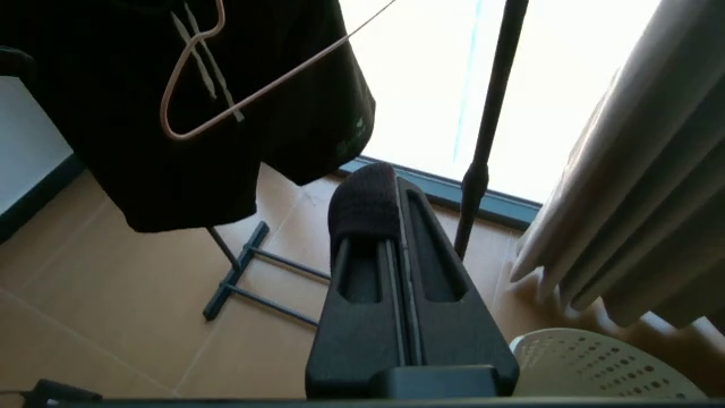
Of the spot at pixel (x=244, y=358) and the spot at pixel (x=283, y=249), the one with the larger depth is the spot at pixel (x=283, y=249).
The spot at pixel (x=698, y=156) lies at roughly 596 millimeters from the camera.
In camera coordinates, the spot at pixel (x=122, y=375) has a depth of 1134 millimeters.
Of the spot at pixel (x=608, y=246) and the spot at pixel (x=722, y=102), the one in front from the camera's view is the spot at pixel (x=722, y=102).
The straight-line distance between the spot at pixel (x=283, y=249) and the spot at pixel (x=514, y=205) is 857 millimeters.
